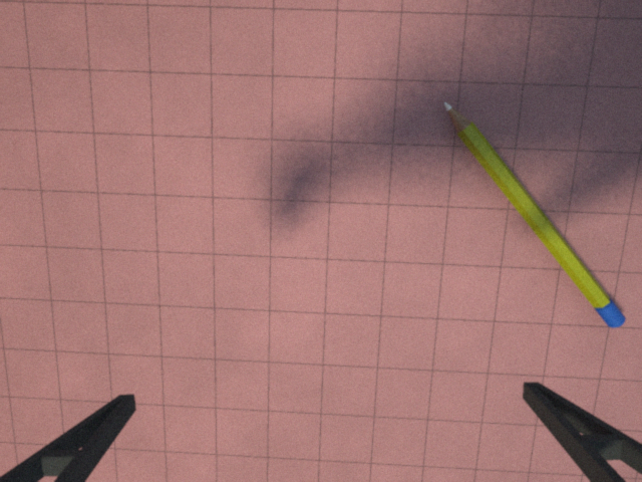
[INFO] distance from camera to the surface at (332, 144): 191 mm.
[INFO] depth at the surface at (638, 400): 209 mm.
[INFO] Euclidean distance the surface at (60, 433) to the pencil at (536, 218): 250 mm.
